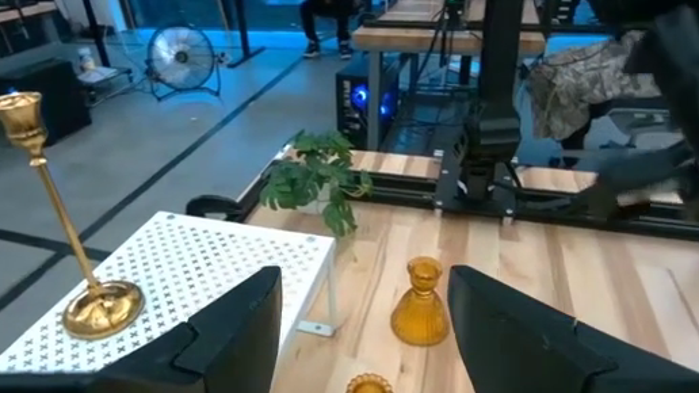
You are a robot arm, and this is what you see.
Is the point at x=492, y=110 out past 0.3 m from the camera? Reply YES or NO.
YES
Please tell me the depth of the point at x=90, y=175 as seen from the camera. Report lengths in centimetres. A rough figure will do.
Close to 268 cm.
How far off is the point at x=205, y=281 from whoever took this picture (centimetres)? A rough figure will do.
About 43 cm.
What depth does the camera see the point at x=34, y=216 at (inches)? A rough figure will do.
Close to 91 in.
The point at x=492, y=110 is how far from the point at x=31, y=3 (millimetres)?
That's roughly 3657 mm.
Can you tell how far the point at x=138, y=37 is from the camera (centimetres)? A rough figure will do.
Somewhere near 458 cm.
